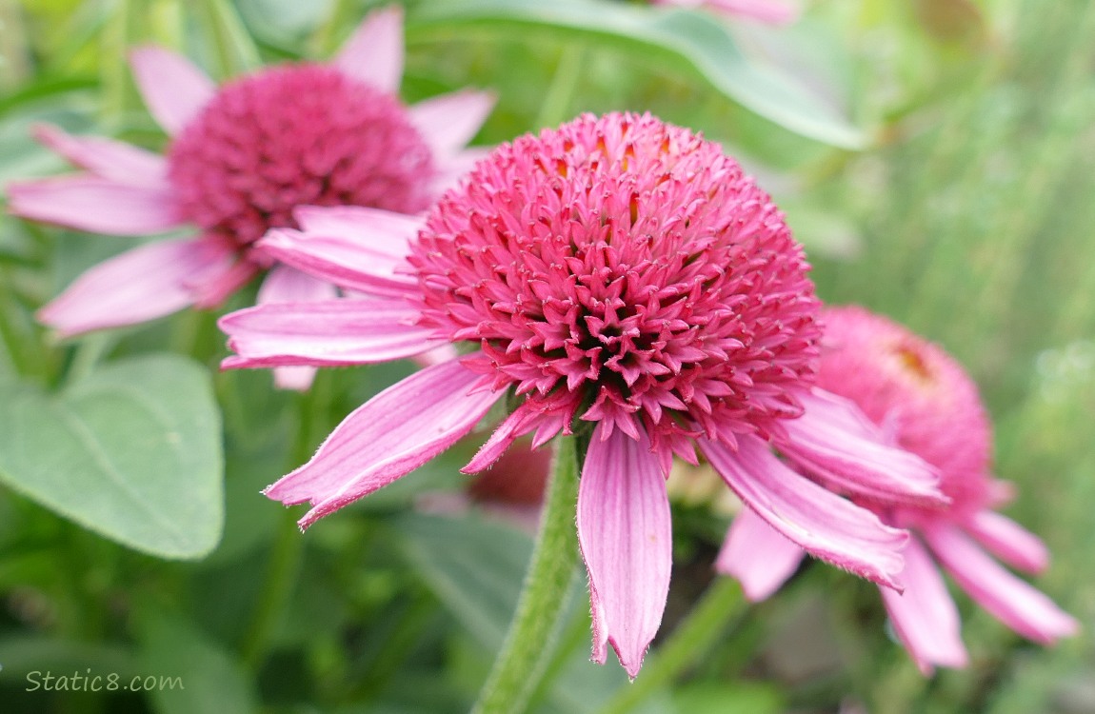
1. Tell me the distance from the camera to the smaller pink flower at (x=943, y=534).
22.0 centimeters
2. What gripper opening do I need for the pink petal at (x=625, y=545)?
1.0 centimeters
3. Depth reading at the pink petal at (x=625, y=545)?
15.8 centimeters
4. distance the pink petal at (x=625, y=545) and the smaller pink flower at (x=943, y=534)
8.0 centimeters
